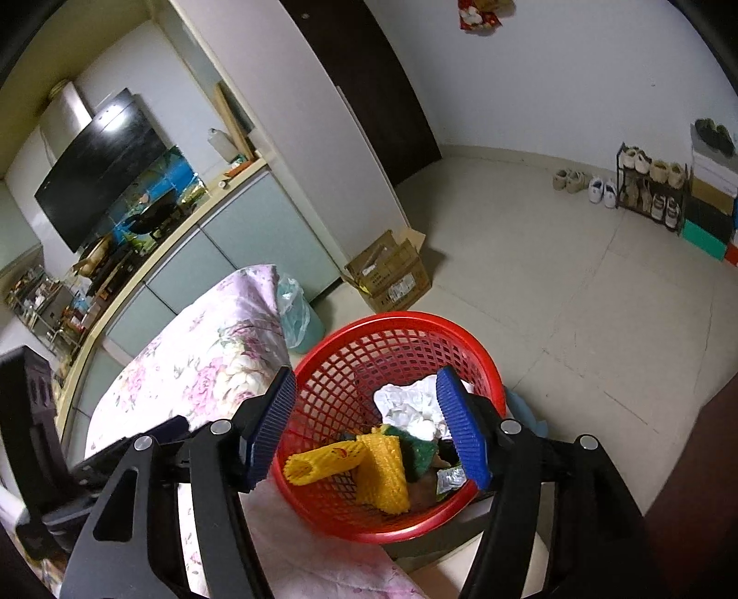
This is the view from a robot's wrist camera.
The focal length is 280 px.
How far off is the spot at x=351, y=206 from whoever took this picture? No need to be exact. 1044 mm
Checking: how far is the spot at x=264, y=256 from my camera right now? No need to be exact. 1223 mm
I'm trying to tell which is farther from the camera, the spot at x=435, y=244 or the spot at x=415, y=327. The spot at x=435, y=244
What's the distance from my viewpoint to the spot at x=311, y=235? No need to be exact. 1305 mm
